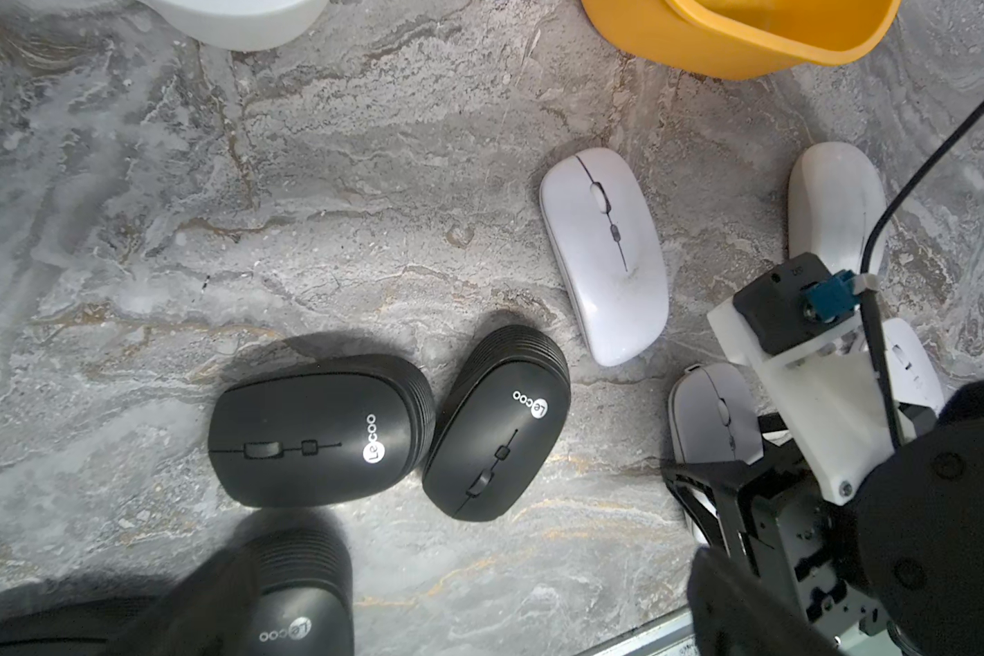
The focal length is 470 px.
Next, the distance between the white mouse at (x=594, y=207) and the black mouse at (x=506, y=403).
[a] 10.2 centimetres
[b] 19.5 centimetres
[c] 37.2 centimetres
[a]

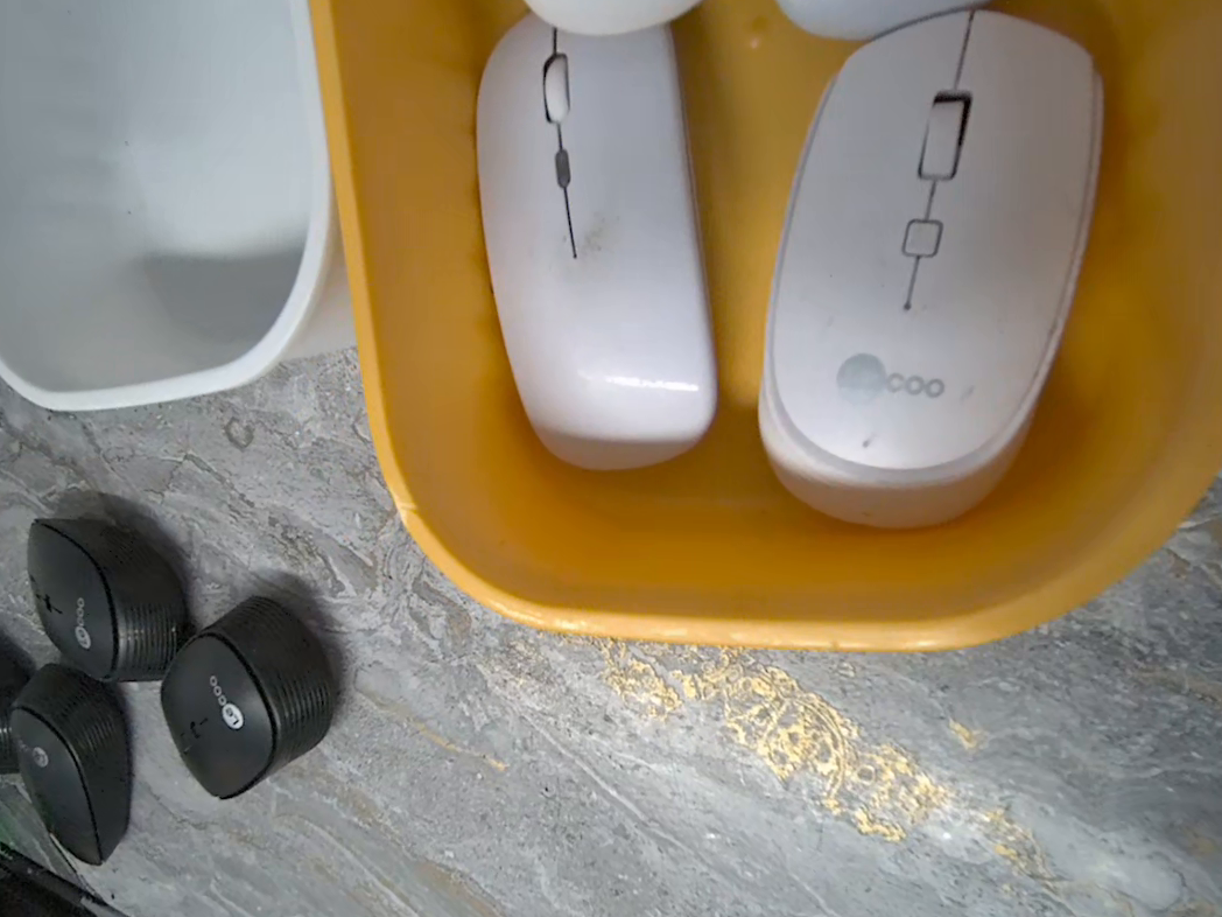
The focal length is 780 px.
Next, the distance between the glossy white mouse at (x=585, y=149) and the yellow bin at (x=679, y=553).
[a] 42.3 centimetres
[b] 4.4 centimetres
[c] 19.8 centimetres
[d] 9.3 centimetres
[d]

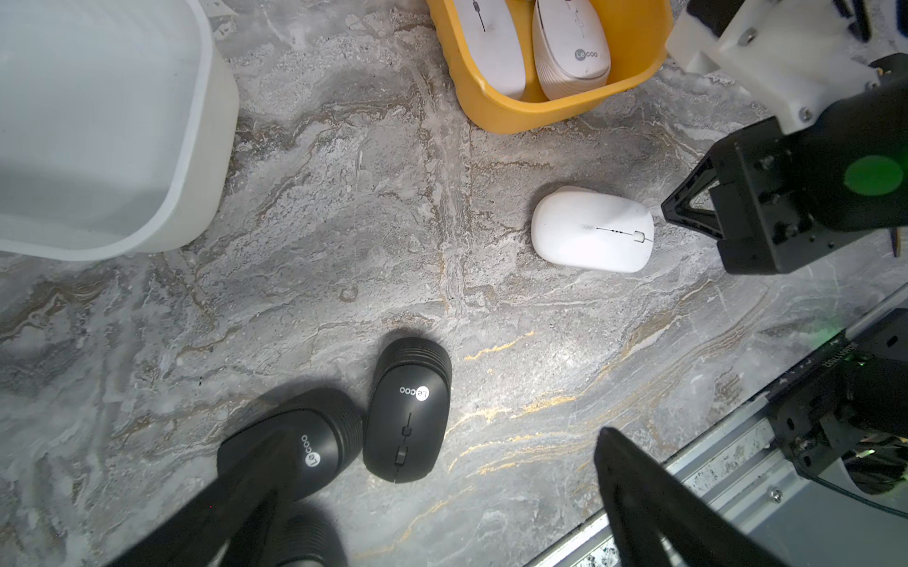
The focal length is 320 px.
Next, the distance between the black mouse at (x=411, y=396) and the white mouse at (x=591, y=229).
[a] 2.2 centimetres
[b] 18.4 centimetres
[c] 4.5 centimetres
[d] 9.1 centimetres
[b]

